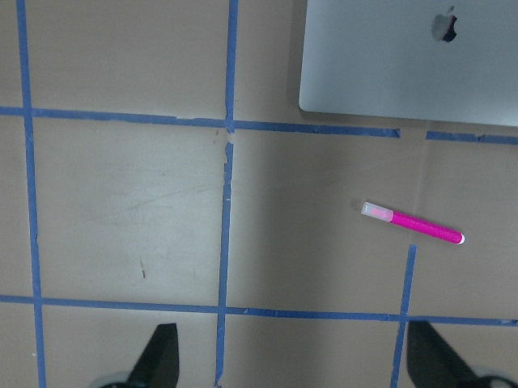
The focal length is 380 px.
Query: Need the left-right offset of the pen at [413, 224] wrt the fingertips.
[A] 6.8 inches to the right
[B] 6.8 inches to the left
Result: [A]
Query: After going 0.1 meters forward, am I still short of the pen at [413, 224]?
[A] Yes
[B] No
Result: [A]
